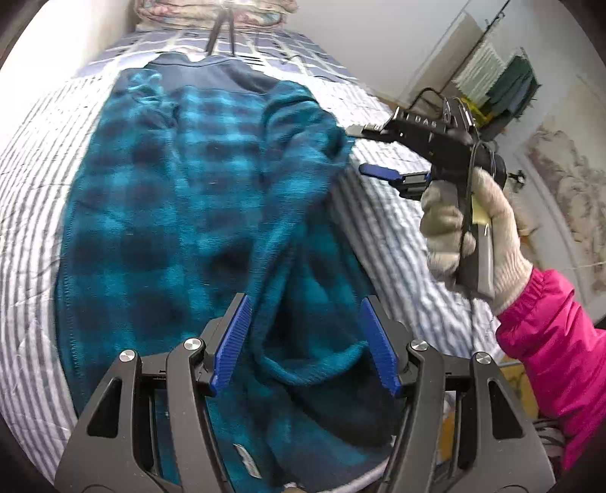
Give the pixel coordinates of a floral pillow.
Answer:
(212, 11)

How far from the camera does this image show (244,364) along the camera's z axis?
162mm

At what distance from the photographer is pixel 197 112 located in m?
0.280

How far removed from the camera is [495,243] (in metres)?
0.169

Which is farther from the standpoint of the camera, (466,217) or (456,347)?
(456,347)

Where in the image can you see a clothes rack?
(492, 76)

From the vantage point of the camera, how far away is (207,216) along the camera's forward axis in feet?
0.681

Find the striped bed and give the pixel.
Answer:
[27,182]

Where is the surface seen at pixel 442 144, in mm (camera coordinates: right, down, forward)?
(130, -90, 177)

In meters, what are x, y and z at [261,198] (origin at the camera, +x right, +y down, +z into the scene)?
(-0.044, -0.045, 0.243)

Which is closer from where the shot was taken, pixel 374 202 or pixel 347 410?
pixel 347 410

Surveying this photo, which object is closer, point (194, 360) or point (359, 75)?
point (194, 360)

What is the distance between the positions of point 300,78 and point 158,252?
57.6cm

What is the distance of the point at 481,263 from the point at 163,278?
280mm

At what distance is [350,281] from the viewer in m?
0.232

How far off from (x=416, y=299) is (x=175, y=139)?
1.174 ft

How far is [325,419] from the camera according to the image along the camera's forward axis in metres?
0.159

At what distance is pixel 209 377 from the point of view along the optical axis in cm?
6.2

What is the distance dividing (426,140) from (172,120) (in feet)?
0.964

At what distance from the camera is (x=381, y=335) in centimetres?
8.4
